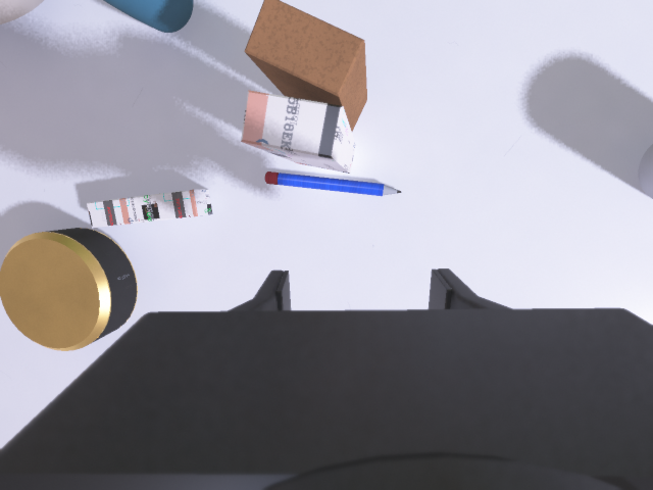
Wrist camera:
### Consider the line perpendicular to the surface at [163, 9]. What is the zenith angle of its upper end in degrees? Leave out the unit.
84

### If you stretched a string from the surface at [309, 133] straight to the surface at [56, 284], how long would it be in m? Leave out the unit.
0.213

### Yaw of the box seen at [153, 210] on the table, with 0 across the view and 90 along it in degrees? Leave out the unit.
6

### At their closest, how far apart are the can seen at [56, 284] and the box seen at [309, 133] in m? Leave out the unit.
0.145

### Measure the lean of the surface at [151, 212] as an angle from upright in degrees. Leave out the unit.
90

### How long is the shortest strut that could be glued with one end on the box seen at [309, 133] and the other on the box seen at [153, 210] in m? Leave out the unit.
0.067

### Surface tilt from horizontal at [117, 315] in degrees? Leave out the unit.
89

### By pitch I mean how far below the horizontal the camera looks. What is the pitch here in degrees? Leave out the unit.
78

